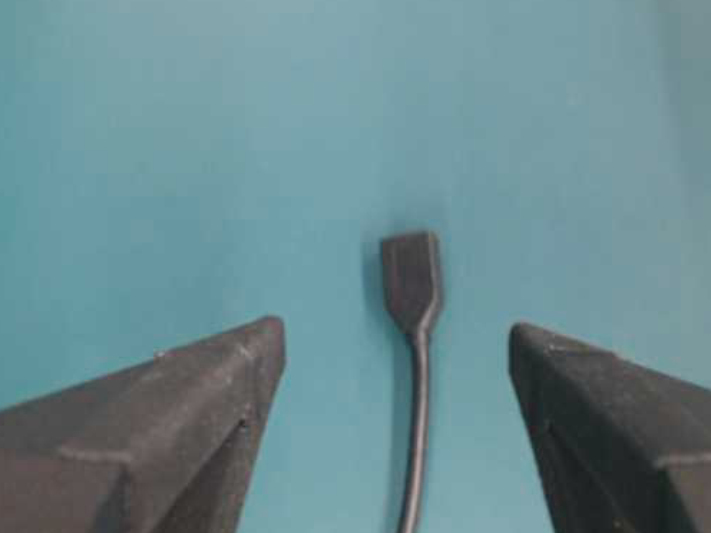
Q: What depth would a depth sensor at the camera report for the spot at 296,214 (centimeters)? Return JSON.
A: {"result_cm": 29.5}
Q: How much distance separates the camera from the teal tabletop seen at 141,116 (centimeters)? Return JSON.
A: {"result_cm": 30.9}
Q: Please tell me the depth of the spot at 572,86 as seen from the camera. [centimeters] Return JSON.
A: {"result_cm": 29.4}
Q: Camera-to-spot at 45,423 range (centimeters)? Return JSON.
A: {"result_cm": 8.7}
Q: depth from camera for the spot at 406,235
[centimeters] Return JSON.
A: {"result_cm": 28.4}
